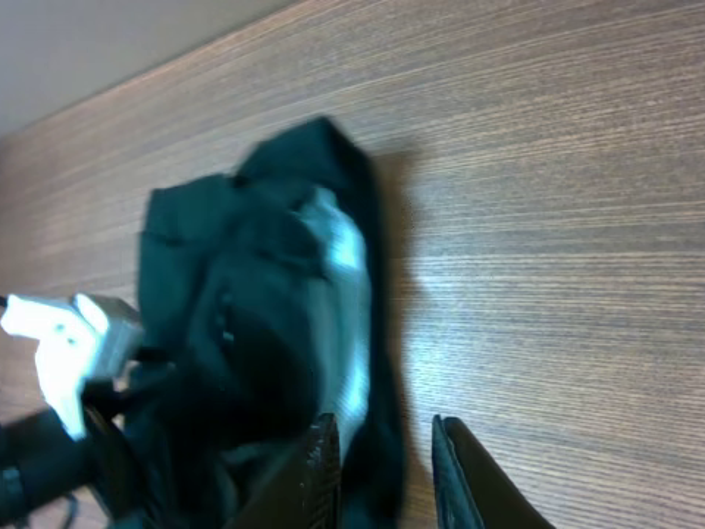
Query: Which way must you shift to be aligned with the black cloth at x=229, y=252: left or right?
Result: Left
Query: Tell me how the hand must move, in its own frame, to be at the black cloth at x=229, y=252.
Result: 11.8 centimetres left; 6.0 centimetres down; 23.4 centimetres forward
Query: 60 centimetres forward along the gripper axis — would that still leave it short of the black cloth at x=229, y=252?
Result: No
